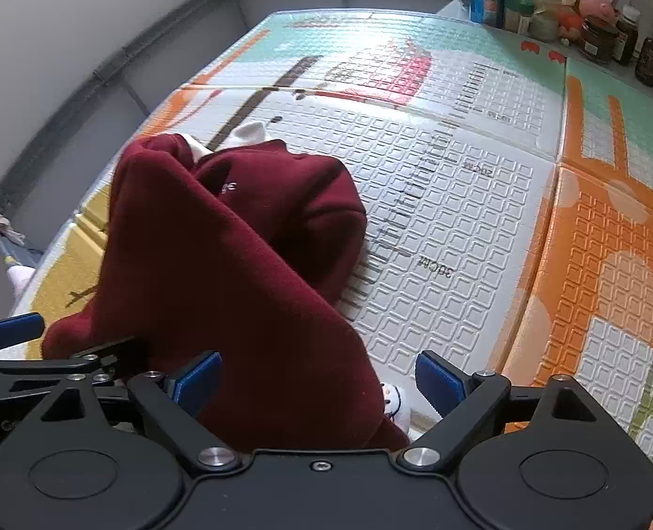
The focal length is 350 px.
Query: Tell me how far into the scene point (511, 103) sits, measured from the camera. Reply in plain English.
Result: Point (511, 103) is at a depth of 13 inches.
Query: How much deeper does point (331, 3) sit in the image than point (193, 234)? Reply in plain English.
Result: Seen from the camera, point (331, 3) lies further off than point (193, 234) by about 38 inches.
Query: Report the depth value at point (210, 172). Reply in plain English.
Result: From the lens, point (210, 172) is about 9 inches away.
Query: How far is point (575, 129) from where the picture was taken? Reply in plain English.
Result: Point (575, 129) lies at roughly 12 inches from the camera.
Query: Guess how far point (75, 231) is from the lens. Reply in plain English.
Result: The distance from the camera to point (75, 231) is 16 inches.
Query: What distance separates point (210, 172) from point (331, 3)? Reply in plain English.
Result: A string stretched from point (210, 172) to point (331, 3) would measure 54 inches.
